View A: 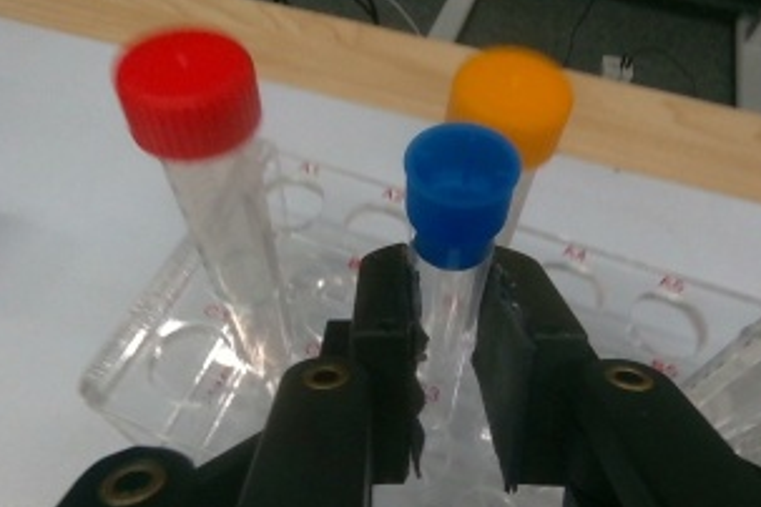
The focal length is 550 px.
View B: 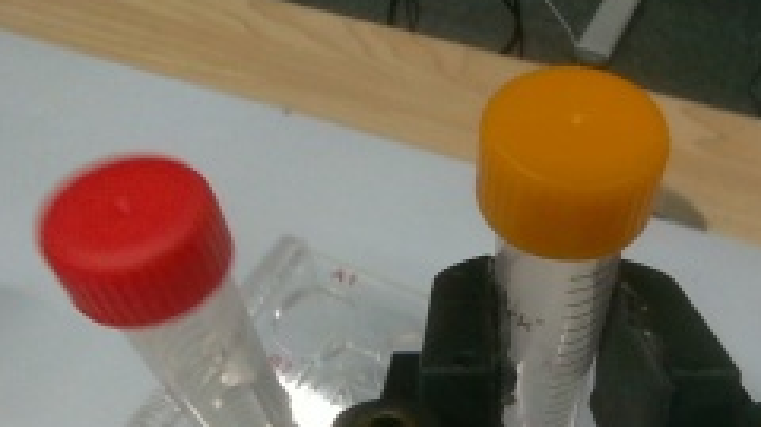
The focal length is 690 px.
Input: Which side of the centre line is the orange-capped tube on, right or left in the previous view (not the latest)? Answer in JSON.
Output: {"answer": "right"}
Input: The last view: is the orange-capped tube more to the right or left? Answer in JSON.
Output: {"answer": "right"}
